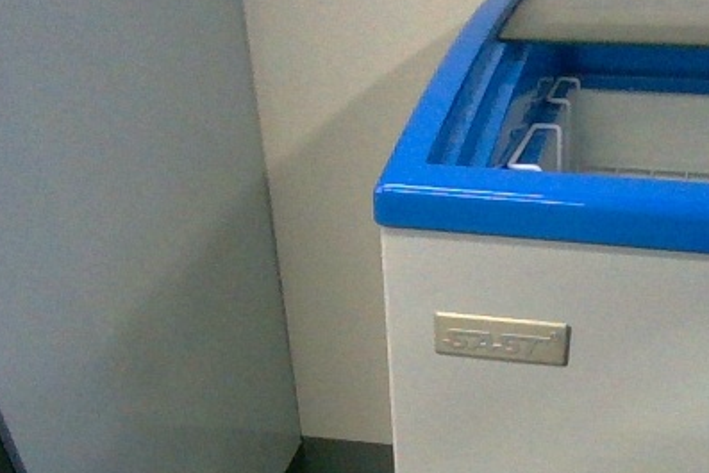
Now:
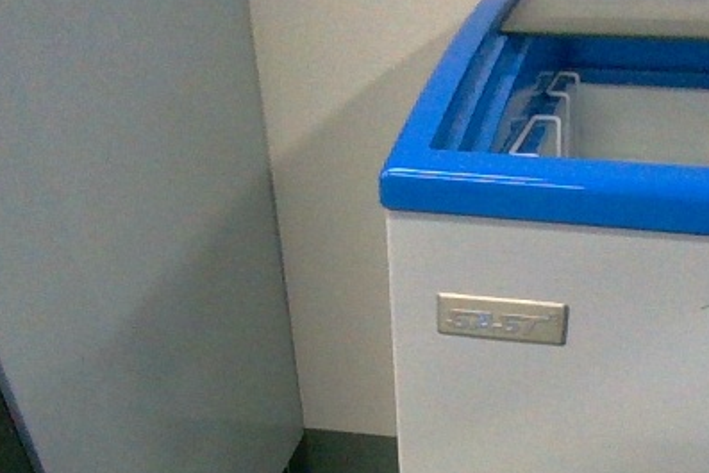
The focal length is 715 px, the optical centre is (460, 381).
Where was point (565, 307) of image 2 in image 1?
[566, 327]
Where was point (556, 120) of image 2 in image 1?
[556, 128]
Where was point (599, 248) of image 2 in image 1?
[601, 266]
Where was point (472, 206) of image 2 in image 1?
[469, 222]
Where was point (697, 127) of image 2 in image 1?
[700, 133]
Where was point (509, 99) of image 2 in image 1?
[509, 106]
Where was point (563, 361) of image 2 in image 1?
[564, 382]
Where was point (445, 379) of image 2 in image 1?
[442, 399]
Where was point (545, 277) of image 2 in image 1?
[546, 296]
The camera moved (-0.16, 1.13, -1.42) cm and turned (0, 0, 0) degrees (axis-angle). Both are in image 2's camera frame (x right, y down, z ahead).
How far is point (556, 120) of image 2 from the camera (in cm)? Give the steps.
In image 1: (556, 128)
Lens distortion: small
Without the rotation = (556, 128) rotated by (0, 0, 0) degrees = (556, 128)
Disparity in y = 128 − 120 = 8 px, too small to triangulate
Estimated depth ≈ 56.3 cm
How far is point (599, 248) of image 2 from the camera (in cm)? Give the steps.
In image 1: (601, 266)
Lens distortion: small
Without the rotation = (601, 266) rotated by (0, 0, 0) degrees = (601, 266)
Disparity in y = 266 − 248 = 18 px
Pixels from centre = 266 − 381 = -115 px
Depth = (focal length × move down − pixels from centre × move ahead) ÷ disparity = (715 × 1.13 − (-115) × (-1.42)) ÷ 18 = (807.95 − 163.3) ÷ 18 = 644.65 ÷ 18 = 35.8 cm
